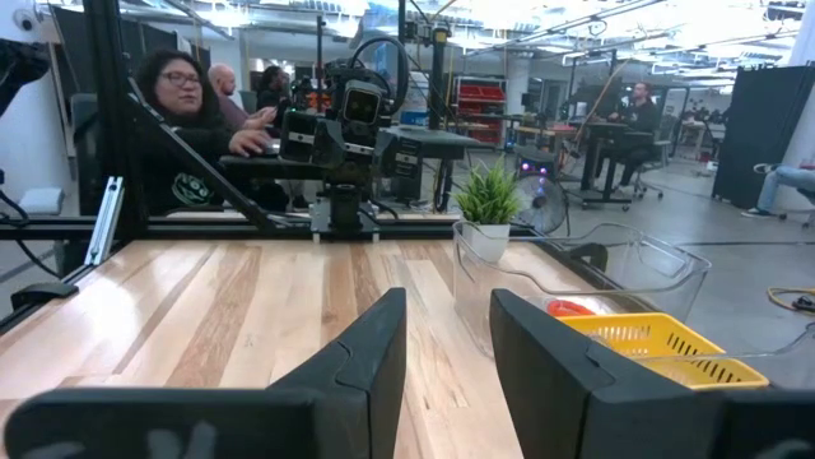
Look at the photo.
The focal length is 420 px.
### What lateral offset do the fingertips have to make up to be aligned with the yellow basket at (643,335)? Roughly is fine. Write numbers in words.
right by nine inches

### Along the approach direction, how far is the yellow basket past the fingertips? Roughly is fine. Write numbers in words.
ten inches

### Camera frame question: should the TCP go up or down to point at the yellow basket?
down

